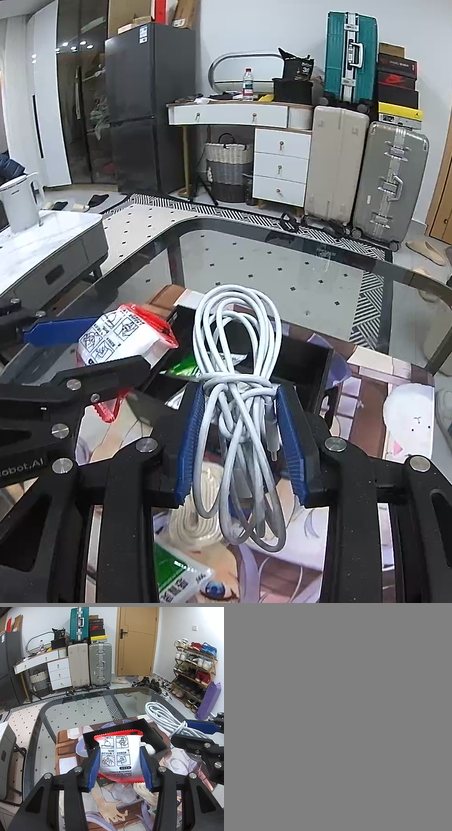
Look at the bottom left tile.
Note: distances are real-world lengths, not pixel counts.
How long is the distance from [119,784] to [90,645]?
1.664m

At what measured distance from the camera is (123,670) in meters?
2.112

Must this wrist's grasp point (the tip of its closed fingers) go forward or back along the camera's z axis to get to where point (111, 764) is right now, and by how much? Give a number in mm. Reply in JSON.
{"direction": "back", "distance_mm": 24}

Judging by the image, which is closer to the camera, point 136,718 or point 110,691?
point 136,718

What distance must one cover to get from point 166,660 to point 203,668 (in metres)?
1.141

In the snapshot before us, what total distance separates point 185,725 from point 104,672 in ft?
5.324

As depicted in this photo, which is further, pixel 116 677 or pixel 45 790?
pixel 116 677

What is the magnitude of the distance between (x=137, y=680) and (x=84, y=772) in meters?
2.166

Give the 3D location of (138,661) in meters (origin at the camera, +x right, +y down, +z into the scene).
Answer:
(0.555, -1.285, 2.033)

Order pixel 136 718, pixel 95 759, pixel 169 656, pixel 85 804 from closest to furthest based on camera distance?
pixel 95 759, pixel 85 804, pixel 136 718, pixel 169 656

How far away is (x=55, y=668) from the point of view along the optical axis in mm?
1312

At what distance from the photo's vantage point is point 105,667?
1496 millimetres

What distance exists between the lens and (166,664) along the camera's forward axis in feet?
5.943

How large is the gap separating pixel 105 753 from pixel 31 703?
6.433 feet

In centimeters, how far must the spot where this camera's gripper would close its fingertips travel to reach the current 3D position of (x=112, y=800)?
15.8

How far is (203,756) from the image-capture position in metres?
0.074

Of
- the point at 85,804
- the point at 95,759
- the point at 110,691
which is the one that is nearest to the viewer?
the point at 95,759

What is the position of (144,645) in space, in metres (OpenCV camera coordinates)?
(0.666, -1.601, 1.802)

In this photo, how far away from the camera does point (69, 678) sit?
1.490 meters

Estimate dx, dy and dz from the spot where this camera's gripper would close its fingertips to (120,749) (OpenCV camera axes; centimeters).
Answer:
(0.0, -0.4, -1.5)

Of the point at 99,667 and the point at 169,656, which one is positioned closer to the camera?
the point at 99,667

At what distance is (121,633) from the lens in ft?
5.106

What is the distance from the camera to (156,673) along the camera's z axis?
220.9 cm

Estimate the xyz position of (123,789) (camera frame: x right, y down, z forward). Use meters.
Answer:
(0.023, 0.167, 0.208)

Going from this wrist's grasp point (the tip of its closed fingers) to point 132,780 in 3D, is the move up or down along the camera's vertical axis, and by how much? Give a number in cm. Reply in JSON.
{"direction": "down", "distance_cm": 3.2}

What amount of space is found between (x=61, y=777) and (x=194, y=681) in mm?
1616

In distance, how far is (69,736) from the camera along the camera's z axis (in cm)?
33.9
